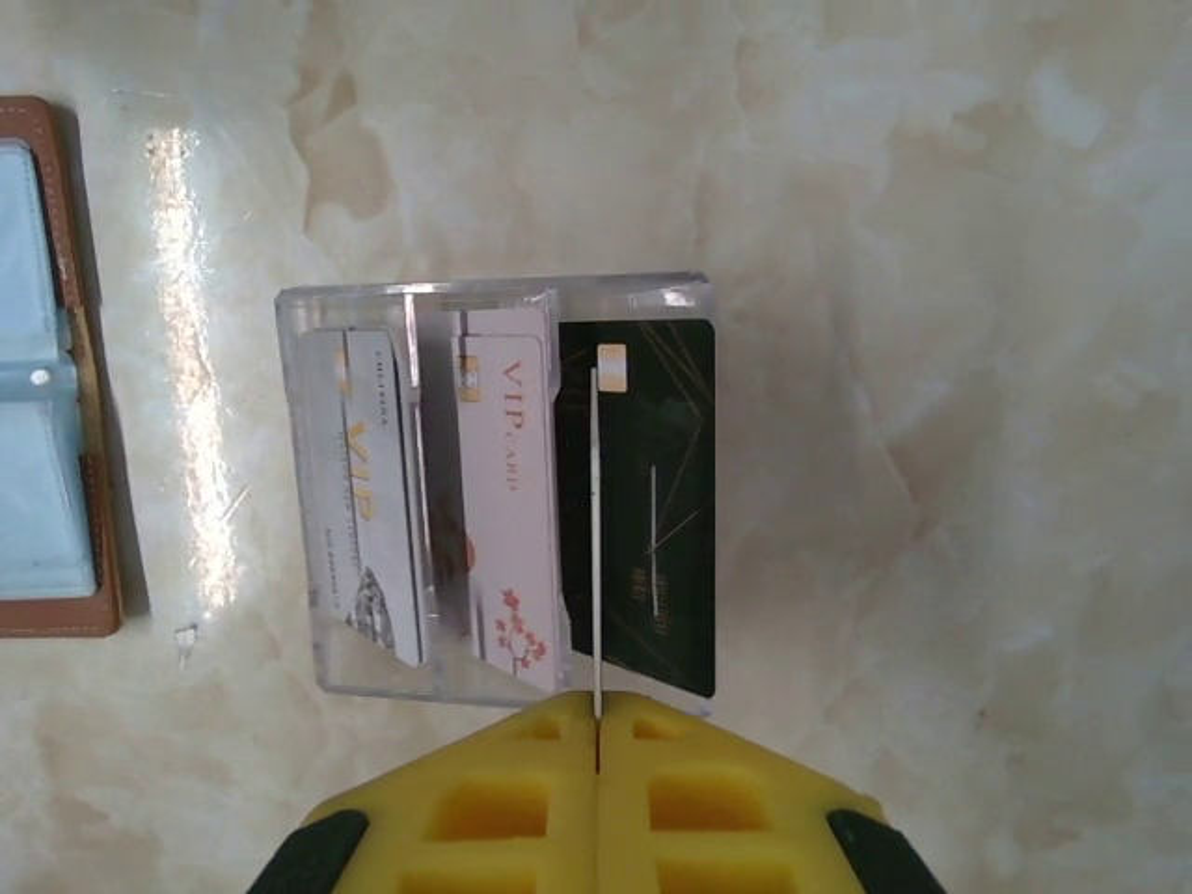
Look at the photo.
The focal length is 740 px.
(1) Tell me the width of the black VIP card in the real world.
A. 0.037 metres
B. 0.023 metres
Solution: A.
(2) From the card holder at (60, 585), how far is the black VIP card at (656, 364)?
A. 0.137 metres
B. 0.282 metres
C. 0.095 metres
D. 0.196 metres
Solution: D.
(3) Work out which of the card holder at (60, 585) and the black VIP card is closer to the camera.
A. the card holder
B. the black VIP card
Solution: B.
